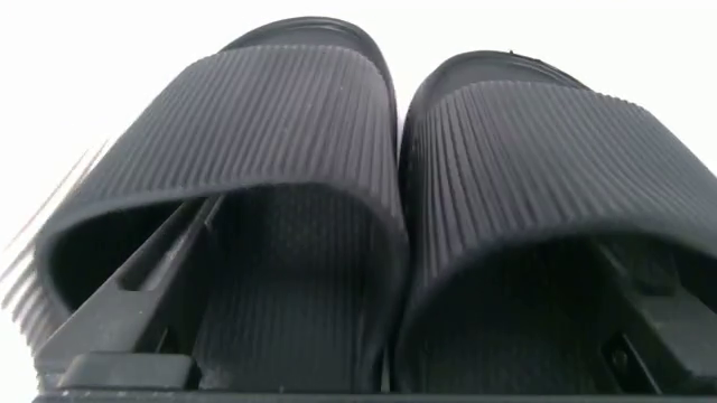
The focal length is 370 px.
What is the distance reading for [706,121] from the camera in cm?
16.3

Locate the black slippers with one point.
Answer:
(280,123)
